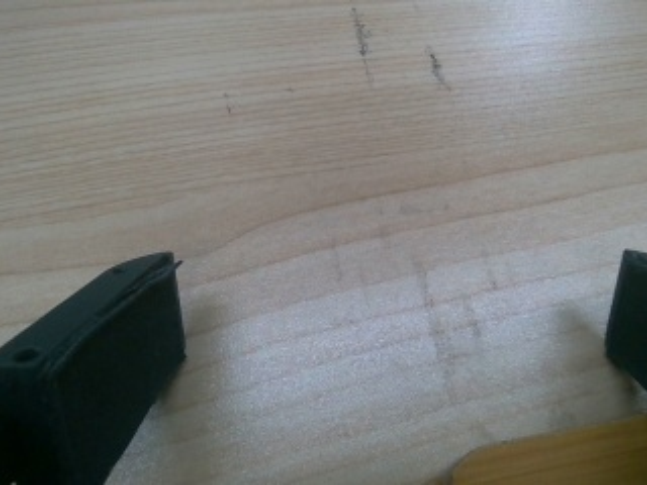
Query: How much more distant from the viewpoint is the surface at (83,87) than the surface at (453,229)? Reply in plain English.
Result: In this image, the surface at (83,87) is behind the surface at (453,229) by roughly 2.8 cm.
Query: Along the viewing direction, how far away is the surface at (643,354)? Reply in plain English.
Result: From the look of it, the surface at (643,354) is 7.5 cm from the camera.
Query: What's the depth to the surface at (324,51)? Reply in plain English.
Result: The distance from the camera to the surface at (324,51) is 14.1 cm.
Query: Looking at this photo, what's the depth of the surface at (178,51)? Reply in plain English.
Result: The camera sees the surface at (178,51) at a depth of 14.4 cm.
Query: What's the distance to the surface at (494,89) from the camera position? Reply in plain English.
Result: The surface at (494,89) appears at a camera distance of 13.0 cm.
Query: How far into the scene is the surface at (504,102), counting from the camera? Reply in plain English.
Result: The estimated depth of the surface at (504,102) from the camera is 12.8 cm.
